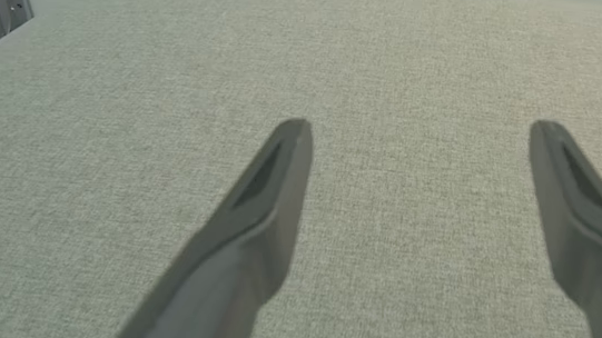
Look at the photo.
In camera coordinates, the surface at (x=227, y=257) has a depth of 3.2 inches.
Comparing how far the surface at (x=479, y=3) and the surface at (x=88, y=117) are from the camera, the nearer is the surface at (x=88, y=117).
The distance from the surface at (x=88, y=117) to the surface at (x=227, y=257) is 10.4 inches.
